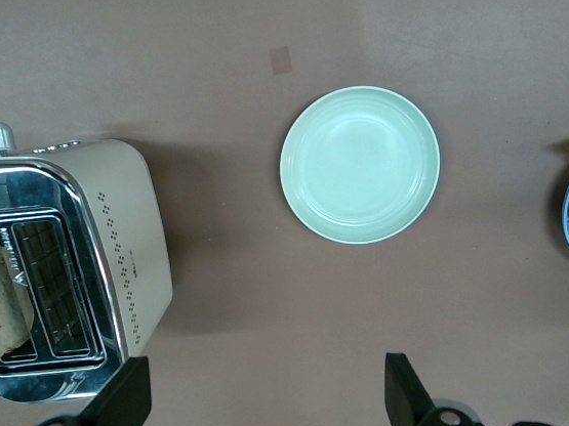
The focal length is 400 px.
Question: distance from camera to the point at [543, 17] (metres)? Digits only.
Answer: 0.461

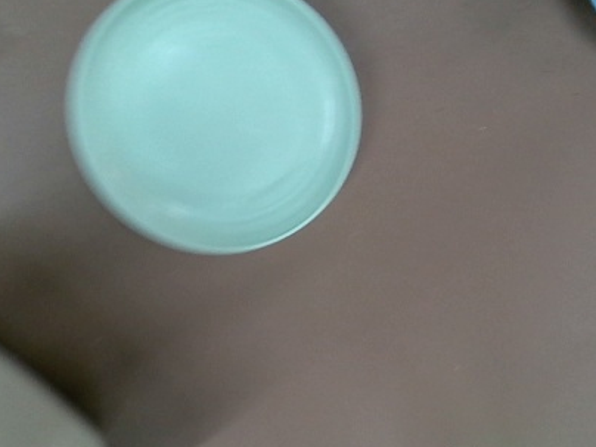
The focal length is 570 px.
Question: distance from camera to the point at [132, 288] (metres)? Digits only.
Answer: 0.476

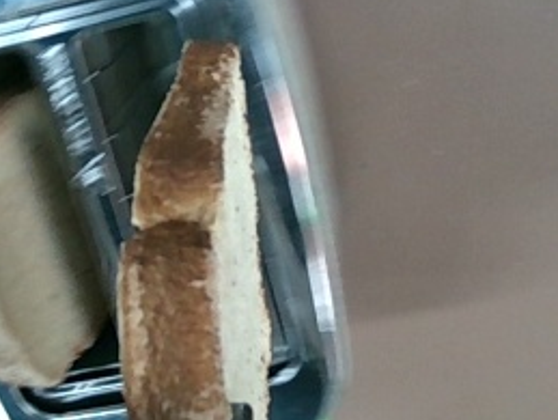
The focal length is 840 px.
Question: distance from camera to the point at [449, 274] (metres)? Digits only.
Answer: 0.523

